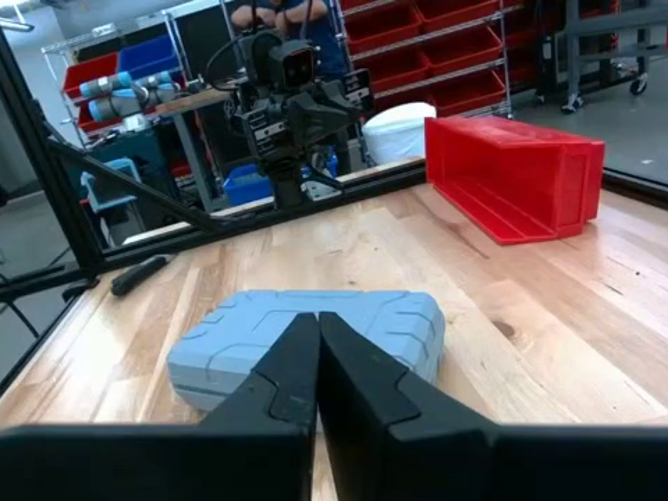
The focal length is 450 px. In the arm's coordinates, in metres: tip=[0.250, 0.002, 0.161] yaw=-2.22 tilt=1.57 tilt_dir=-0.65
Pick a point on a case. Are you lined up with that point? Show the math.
Case: at (255, 327)
Spot straight below the gripper: below the image
Error right in the image ≈ -0.061 m
Error up in the image ≈ 0.230 m
Image right, in the arm's axes = (cos(yaw), sin(yaw)) = (cos(-2.22), sin(-2.22)) = (-0.605, -0.797)
Image up, in the arm's axes = (-sin(yaw), cos(yaw)) = (0.797, -0.605)
Move = error right × image right + error up × image up = -0.061 × (-0.605, -0.797) + 0.230 × (0.797, -0.605) = (0.220, -0.091) m
Goal = tip + move = (0.250, 0.002) + (0.220, -0.091) = (0.470, -0.089) m
Length of the move = √(0.220² + (-0.091)²) = 0.238 m
Lined up (within 0.02 m)? 0.238 ≥ 0.02, so no
